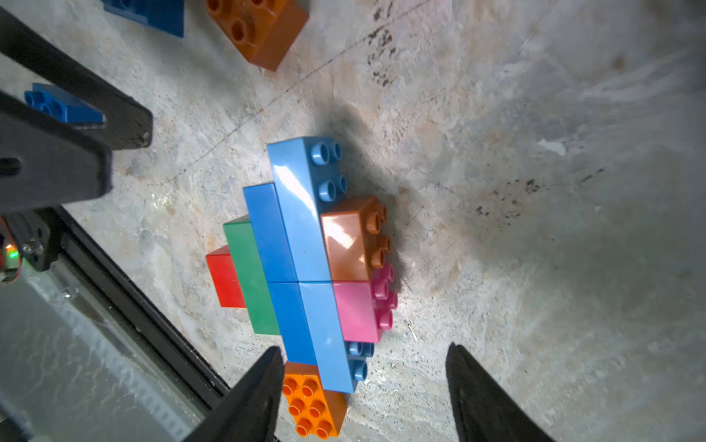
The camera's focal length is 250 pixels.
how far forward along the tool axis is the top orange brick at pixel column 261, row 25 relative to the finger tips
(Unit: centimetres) approximately 7.2 cm
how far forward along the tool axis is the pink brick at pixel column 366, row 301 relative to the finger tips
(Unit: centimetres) approximately 2.5 cm
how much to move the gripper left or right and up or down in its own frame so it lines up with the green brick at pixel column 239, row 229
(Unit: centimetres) 6.2 cm left, 2.6 cm up
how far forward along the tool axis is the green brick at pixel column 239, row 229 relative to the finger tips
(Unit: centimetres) approximately 4.9 cm
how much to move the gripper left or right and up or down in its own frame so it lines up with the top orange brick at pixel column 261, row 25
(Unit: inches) 1.7 in left, 4.3 in up
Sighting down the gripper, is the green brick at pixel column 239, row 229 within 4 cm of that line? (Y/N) N
